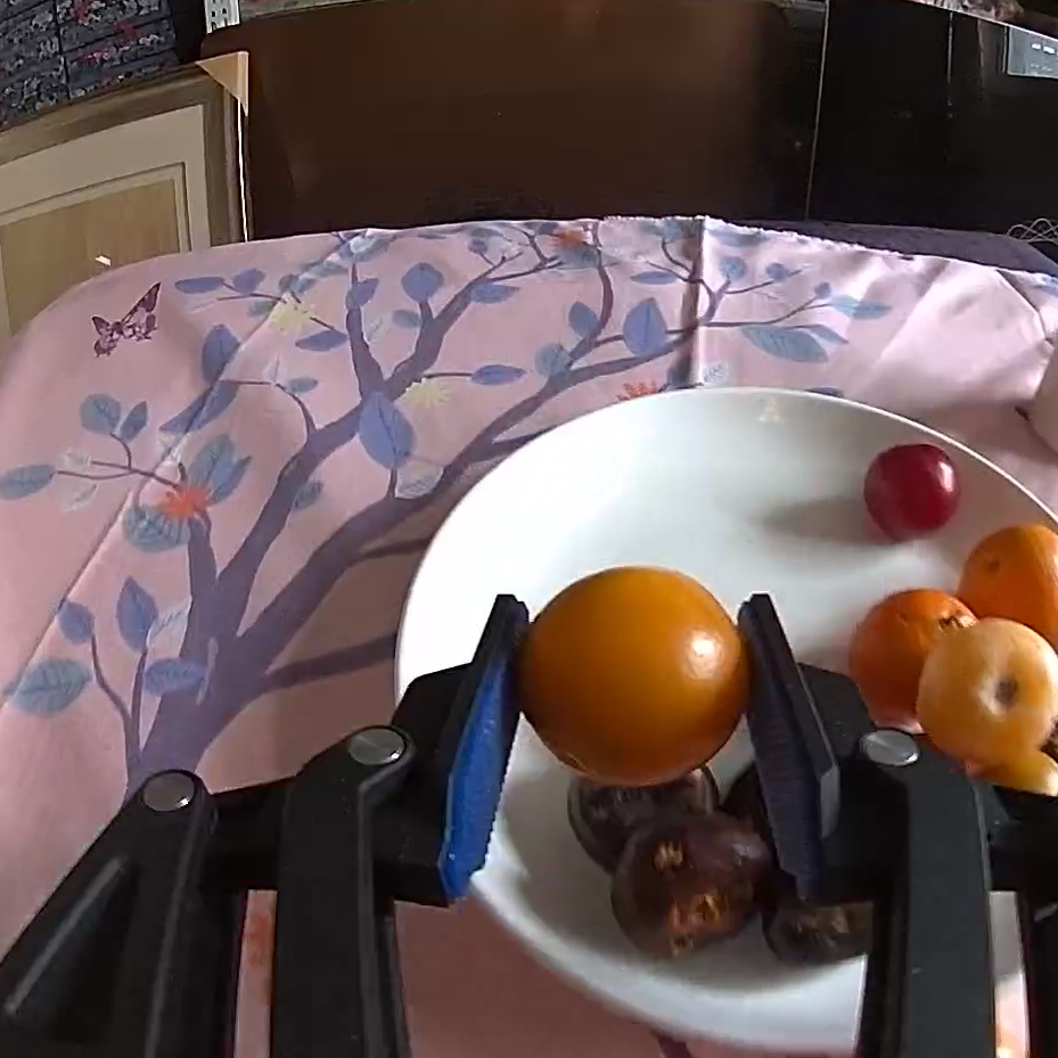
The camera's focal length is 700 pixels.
(1) After spinning the image a full circle, would the white plate at (x=738, y=488) lie right or left of centre?
Solution: right
(2) To spot the white plate at (x=738, y=488) near the end of an edge-to-edge sweep of the photo, should the sweep begin at the left or right edge?
Solution: left
